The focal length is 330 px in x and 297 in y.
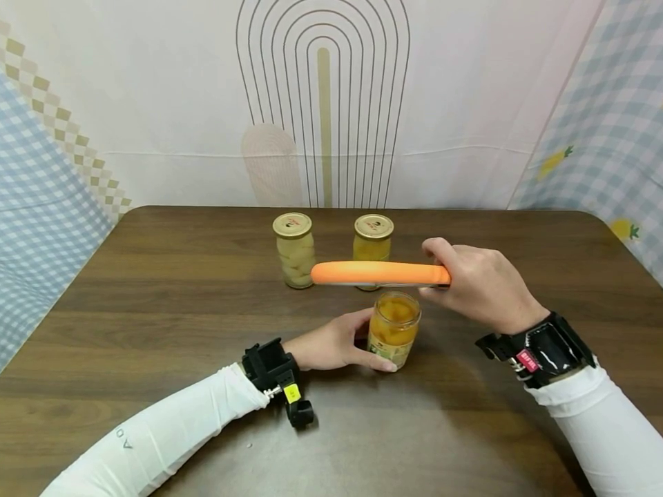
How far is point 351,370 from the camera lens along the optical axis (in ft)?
1.510

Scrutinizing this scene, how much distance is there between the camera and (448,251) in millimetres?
328

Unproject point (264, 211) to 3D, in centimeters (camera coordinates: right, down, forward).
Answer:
(-14.6, -8.9, 72.0)

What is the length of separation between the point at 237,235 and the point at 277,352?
0.340 meters

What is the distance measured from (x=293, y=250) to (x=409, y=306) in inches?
7.65

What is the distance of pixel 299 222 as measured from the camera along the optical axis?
0.469 metres

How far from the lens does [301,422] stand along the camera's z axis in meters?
0.378

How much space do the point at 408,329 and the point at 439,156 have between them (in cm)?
40.2

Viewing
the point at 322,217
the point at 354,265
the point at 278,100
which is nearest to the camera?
the point at 354,265

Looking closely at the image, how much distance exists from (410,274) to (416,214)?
0.417 metres

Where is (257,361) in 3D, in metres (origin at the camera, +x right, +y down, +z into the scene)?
(-0.085, 0.144, 0.381)

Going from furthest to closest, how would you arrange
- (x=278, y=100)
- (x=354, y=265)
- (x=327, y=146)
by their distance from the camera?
1. (x=327, y=146)
2. (x=278, y=100)
3. (x=354, y=265)

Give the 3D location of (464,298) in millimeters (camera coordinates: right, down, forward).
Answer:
(139, 59, 344)

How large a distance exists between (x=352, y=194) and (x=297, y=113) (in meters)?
0.212

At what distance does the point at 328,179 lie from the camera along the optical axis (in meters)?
0.649

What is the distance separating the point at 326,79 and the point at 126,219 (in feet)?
1.669

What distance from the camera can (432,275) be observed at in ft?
1.065

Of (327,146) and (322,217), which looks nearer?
(327,146)

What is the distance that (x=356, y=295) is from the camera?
54.4 centimetres

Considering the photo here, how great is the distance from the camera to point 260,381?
0.374 metres

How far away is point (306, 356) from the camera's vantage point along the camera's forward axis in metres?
0.395

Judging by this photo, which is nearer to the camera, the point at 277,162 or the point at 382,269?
the point at 382,269

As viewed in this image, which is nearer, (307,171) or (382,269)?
(382,269)
